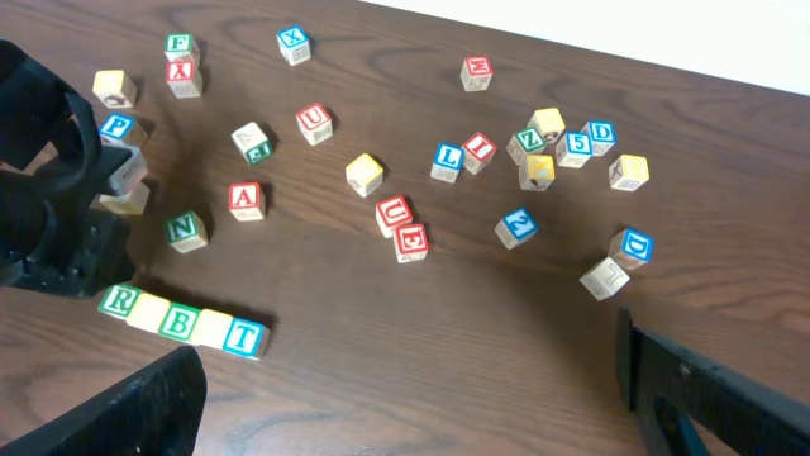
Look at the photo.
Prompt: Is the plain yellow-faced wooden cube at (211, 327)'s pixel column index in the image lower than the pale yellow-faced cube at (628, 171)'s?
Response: yes

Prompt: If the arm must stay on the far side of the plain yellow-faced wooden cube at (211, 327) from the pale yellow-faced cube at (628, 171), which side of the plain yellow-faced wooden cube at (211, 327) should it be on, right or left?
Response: left

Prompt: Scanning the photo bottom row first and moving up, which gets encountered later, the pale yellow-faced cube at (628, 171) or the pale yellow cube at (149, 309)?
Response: the pale yellow-faced cube

